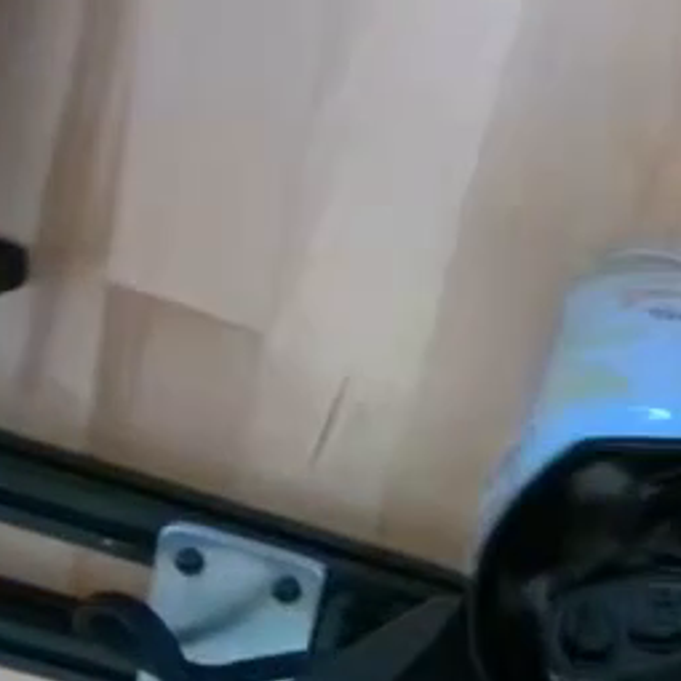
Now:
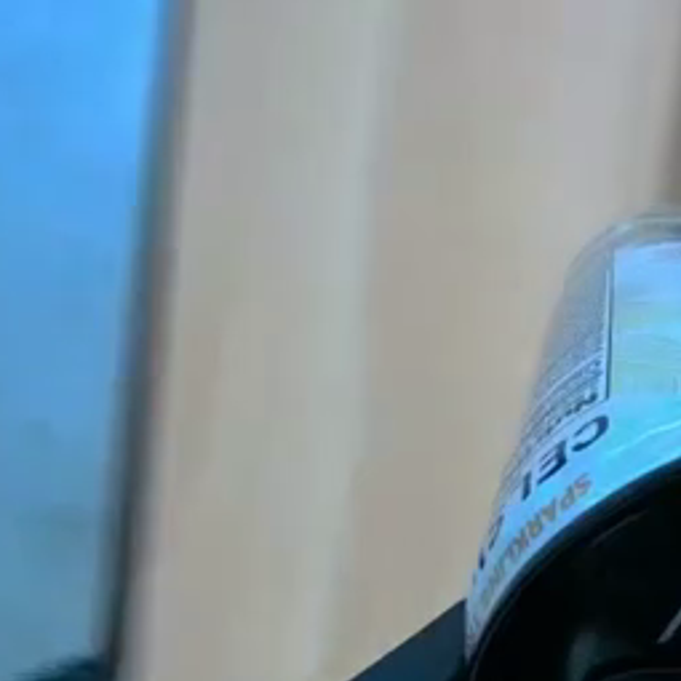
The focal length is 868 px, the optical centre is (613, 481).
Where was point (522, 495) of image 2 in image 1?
moved
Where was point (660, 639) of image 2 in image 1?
moved
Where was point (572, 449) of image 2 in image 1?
moved
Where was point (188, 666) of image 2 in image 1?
out of view
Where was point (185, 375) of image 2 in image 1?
out of view
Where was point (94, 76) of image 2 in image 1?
out of view
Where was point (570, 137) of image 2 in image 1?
out of view
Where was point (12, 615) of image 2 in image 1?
out of view
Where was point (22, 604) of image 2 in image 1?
out of view
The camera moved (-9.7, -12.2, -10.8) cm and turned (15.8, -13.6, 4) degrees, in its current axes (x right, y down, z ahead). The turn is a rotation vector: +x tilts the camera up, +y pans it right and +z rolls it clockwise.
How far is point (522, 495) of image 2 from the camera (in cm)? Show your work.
Match in image 1: it moved, so can't triangulate
Depth: about 8.6 cm
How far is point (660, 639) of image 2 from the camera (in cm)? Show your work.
Match in image 1: it moved, so can't triangulate
Depth: about 8.0 cm
